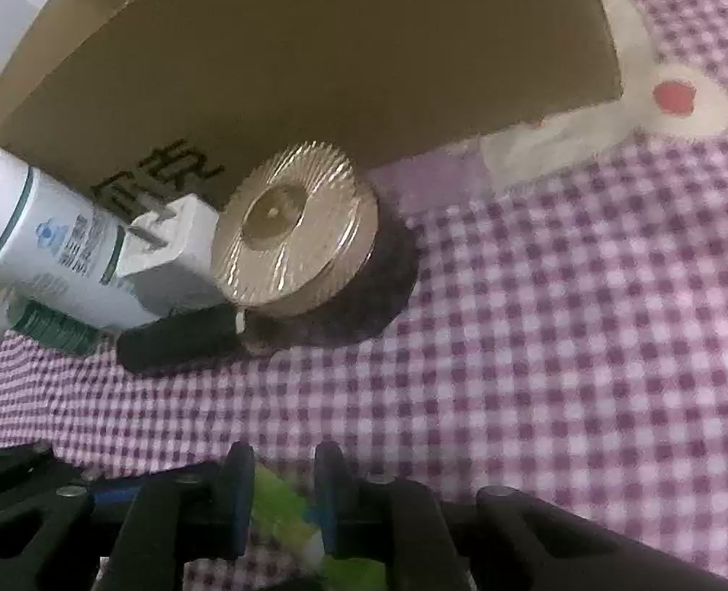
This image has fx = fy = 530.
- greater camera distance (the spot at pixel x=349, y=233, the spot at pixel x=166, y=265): spot at pixel x=166, y=265
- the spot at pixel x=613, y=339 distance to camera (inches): 5.4
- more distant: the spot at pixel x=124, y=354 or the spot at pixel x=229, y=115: spot at pixel x=124, y=354
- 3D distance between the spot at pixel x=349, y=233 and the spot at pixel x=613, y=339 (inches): 3.1
